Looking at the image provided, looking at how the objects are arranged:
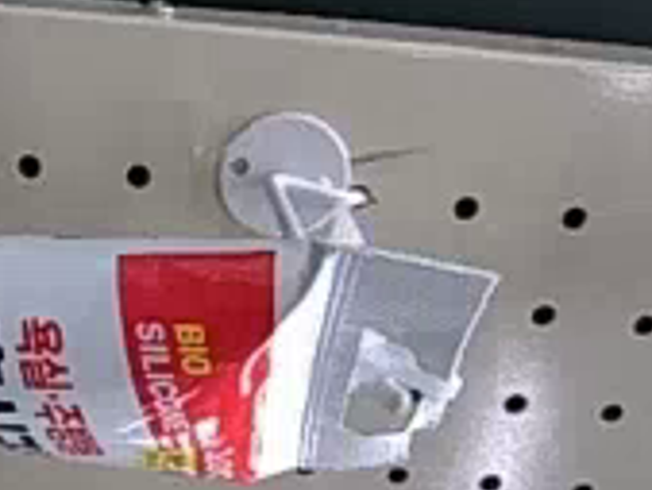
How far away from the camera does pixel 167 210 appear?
22.2 centimetres

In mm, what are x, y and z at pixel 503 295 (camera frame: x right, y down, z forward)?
(47, 14, 245)

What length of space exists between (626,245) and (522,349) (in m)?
0.039

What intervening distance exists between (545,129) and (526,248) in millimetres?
32

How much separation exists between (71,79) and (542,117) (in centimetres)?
11.9

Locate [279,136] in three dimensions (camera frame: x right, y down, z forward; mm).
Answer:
(-13, -27, 217)

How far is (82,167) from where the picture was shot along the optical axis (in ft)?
0.705

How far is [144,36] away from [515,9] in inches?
4.02

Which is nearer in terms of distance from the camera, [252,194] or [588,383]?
[252,194]

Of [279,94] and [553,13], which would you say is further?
[553,13]

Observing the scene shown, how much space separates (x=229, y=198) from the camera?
0.221m

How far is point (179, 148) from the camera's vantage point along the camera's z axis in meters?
0.217

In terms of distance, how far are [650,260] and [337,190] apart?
89 mm

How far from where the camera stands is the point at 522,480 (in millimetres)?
270

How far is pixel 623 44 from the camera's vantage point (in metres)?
0.250

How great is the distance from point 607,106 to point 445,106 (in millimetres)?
40

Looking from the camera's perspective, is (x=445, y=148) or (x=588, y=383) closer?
(x=445, y=148)

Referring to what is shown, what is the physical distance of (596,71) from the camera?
0.745ft

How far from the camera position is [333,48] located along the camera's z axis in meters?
0.215

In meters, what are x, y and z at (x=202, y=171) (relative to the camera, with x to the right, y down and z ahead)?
(-0.033, -0.019, 0.220)

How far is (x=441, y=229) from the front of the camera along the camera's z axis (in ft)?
0.774
